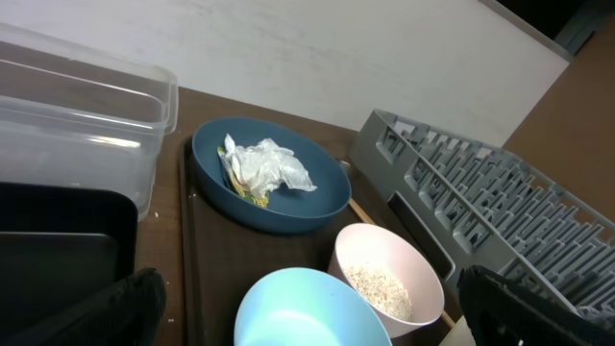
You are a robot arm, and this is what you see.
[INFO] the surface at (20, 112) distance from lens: 0.202 m
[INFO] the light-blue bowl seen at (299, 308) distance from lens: 0.265 m
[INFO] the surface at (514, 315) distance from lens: 0.072 m
